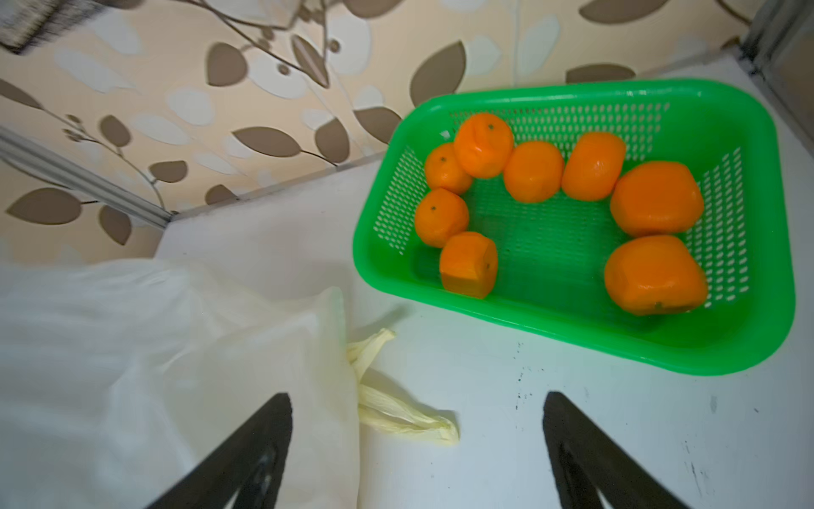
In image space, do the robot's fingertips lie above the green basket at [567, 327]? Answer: no
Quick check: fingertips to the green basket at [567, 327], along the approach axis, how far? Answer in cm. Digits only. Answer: 12.4
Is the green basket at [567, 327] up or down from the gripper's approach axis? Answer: down
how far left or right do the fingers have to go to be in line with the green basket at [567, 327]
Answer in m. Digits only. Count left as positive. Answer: -0.126
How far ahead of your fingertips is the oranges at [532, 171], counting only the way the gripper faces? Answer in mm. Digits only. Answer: 290
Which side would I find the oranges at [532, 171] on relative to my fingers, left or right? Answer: right
